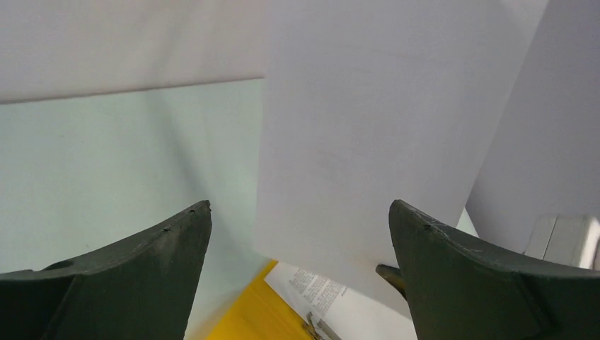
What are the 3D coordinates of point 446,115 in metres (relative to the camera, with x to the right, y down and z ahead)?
(0.113, -0.043, 0.239)

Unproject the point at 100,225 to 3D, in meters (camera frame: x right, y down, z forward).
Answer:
(-0.266, 0.073, 0.397)

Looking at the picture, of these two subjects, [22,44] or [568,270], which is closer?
[568,270]

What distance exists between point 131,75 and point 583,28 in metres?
0.729

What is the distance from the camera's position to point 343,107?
0.865 ft

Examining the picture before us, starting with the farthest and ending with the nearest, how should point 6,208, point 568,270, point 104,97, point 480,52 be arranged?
point 104,97 → point 6,208 → point 480,52 → point 568,270

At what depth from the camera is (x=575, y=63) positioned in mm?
526

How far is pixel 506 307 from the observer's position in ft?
0.211

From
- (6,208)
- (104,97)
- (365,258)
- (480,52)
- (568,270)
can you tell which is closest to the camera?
(568,270)

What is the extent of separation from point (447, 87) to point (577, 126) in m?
0.497

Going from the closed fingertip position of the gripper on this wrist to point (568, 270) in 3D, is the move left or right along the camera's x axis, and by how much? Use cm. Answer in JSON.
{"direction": "right", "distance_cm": 6.0}

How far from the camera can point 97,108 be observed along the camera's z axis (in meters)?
0.444

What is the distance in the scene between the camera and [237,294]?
1.452ft

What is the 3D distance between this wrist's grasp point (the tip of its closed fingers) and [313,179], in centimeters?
15.2

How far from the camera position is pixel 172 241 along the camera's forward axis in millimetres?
106

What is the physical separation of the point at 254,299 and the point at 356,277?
0.631 feet

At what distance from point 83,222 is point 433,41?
0.446 meters

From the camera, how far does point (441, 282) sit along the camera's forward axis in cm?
9.4

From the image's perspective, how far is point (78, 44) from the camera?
1.149ft

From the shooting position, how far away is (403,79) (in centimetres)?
23.9

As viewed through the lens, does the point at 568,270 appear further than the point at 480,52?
No

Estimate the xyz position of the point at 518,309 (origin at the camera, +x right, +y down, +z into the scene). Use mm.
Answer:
(44, 28, 61)

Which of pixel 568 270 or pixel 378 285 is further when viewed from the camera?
pixel 378 285

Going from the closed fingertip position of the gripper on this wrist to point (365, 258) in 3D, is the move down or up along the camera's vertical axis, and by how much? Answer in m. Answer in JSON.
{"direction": "down", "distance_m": 0.071}

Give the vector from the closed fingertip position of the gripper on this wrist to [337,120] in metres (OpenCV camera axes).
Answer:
(0.032, -0.064, 0.121)

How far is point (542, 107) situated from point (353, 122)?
1.732ft

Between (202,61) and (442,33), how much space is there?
36.0 centimetres
